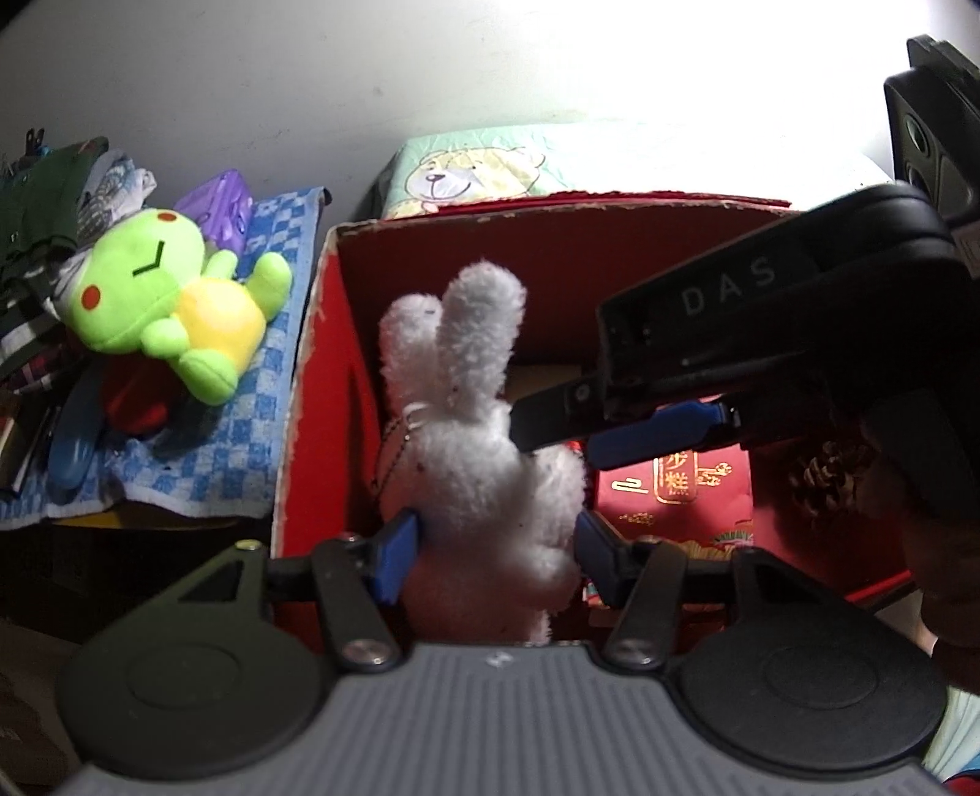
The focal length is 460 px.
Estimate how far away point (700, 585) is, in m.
0.088
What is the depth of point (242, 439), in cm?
29.2
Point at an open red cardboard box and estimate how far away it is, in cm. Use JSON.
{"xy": [312, 398], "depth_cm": 14.7}
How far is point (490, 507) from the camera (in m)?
0.141
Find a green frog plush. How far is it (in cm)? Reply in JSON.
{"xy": [159, 294], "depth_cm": 24.6}
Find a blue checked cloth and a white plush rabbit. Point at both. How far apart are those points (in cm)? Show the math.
Blue checked cloth: pixel (202, 465), depth ≈ 28.1 cm
White plush rabbit: pixel (478, 465), depth ≈ 14.1 cm
Difference across the image ≈ 21.6 cm
Depth difference = 28.1 - 14.1 = 14.0 cm
Straight-line distance = sqrt(difference across the image^2 + depth difference^2) = sqrt(21.6^2 + 14.0^2) = 25.7 cm
